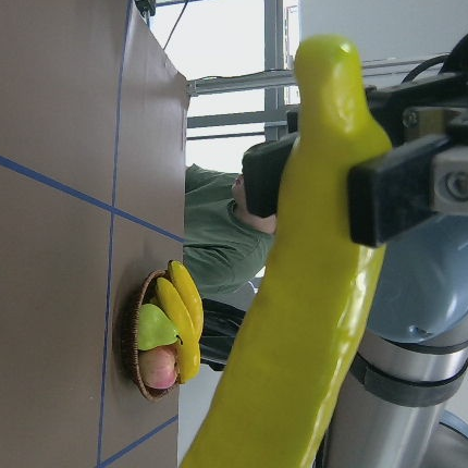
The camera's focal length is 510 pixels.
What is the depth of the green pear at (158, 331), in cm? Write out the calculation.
Actual size ≈ 6.3 cm
Edges: (158, 307), (158, 345)
Size in the image = 345 − 307 = 38 px
Depth = focal length × actual size / size in the image = 510 × 6.3 / 38 = 84.6 cm
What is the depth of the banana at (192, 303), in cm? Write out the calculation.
Actual size ≈ 13.5 cm
Edges: (173, 260), (203, 327)
Size in the image = √((203 − 173)² + (327 − 260)²) = 73 px
Depth = focal length × actual size / size in the image = 510 × 13.5 / 73 = 94.3 cm
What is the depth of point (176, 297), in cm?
88.8
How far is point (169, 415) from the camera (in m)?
1.068
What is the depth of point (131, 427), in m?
0.878
